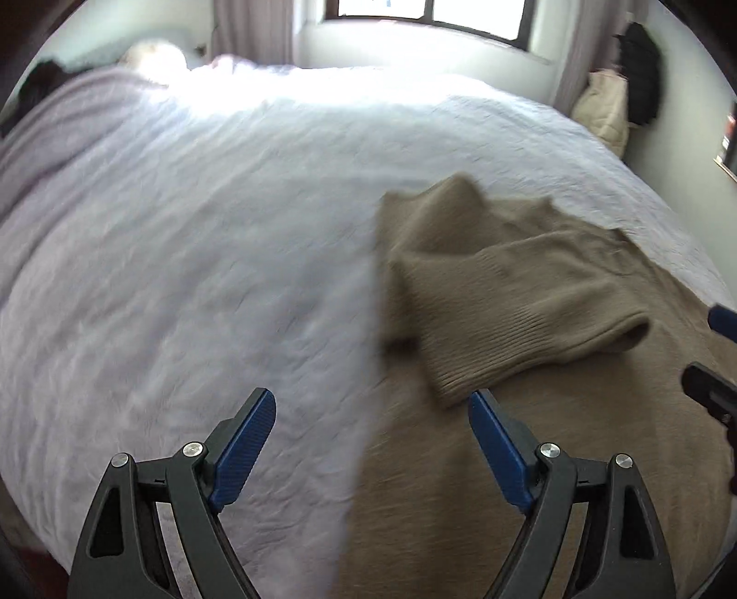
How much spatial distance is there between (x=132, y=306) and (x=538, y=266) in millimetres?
314

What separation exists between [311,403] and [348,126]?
1.359 ft

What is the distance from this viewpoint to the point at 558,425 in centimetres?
11.8

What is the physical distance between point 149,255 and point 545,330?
0.315m

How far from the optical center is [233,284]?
179 millimetres

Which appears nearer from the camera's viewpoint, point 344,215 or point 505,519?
point 505,519

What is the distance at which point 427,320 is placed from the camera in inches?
5.90

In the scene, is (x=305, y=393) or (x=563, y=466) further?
(x=305, y=393)

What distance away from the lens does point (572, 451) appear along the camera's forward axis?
10.8 cm

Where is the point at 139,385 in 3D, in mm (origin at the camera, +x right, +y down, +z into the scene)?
(-139, 43, 126)

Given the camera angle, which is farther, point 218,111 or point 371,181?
point 218,111

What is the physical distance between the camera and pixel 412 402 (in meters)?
0.124

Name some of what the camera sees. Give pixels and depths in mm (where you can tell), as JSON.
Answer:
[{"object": "brown knit sweater", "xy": [440, 476], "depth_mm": 105}, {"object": "pale lilac quilted cover", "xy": [184, 257], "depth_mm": 194}, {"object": "window", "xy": [433, 18]}]

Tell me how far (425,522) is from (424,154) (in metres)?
0.373

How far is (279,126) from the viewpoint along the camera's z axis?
38.6 cm

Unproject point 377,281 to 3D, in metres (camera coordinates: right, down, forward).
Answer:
(0.005, -0.022, 0.185)

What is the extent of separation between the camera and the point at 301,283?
18.2 centimetres

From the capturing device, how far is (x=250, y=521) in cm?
9.3
